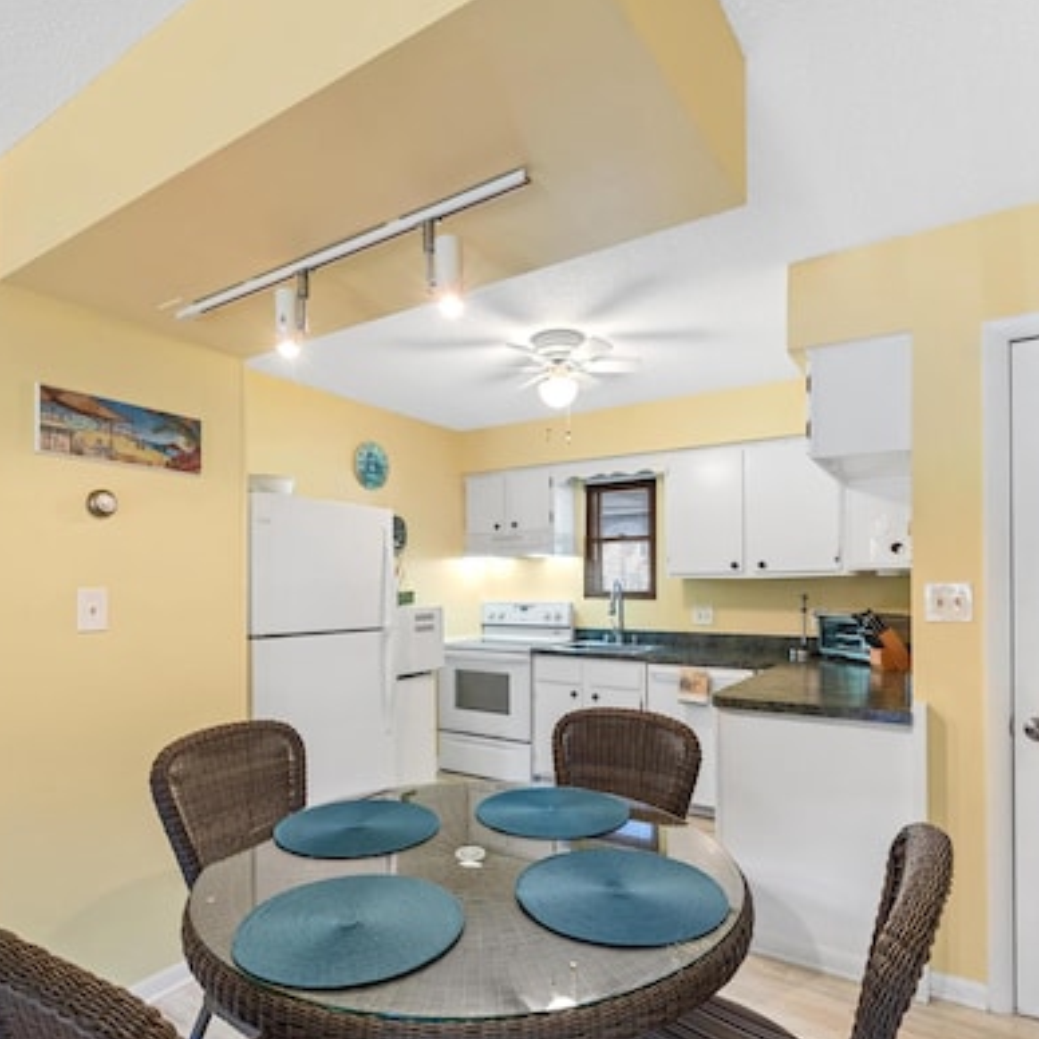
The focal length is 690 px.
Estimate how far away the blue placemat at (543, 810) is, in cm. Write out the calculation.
Opposite edges: (474, 813), (630, 813)
True size: about 38.3 cm
Apparent size = 630 - 474 = 156 px
Distance from the camera = focal length * true size / apparent size = 690 * 38.3 / 156 = 169.4 cm
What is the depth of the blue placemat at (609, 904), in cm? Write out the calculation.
Opposite edges: (515, 886), (730, 910)
True size: about 39.5 cm
Apparent size = sqrt((730 - 515)^2 + (910 - 886)^2) = 216 px
Distance from the camera = focal length * true size / apparent size = 690 * 39.5 / 216 = 126.2 cm
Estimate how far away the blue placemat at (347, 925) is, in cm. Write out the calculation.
Opposite edges: (231, 947), (464, 918)
True size: about 39.3 cm
Apparent size = sqrt((464 - 231)^2 + (947 - 918)^2) = 235 px
Distance from the camera = focal length * true size / apparent size = 690 * 39.3 / 235 = 115.4 cm
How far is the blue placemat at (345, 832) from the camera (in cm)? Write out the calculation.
Opposite edges: (272, 836), (439, 821)
True size: about 39.3 cm
Apparent size = sqrt((439 - 272)^2 + (836 - 821)^2) = 168 px
Distance from the camera = focal length * true size / apparent size = 690 * 39.3 / 168 = 161.4 cm
